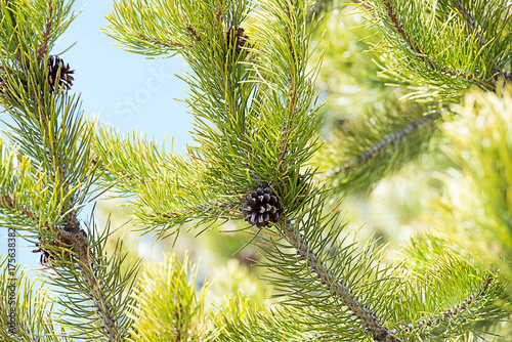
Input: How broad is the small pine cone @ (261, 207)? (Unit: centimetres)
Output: 3.6 cm.
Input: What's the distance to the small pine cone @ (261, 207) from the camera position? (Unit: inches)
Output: 22.5 in.
